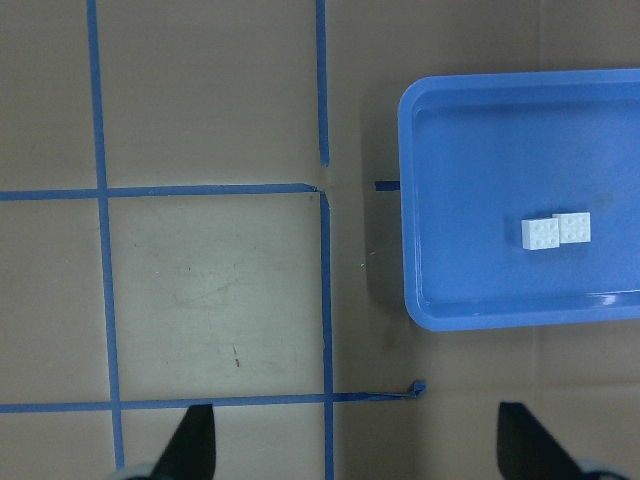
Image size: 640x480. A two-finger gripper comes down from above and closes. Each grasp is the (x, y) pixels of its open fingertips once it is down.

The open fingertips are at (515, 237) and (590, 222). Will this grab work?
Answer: Yes

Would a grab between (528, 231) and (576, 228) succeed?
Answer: No

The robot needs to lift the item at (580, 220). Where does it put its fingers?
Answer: [[549, 205], [555, 254]]

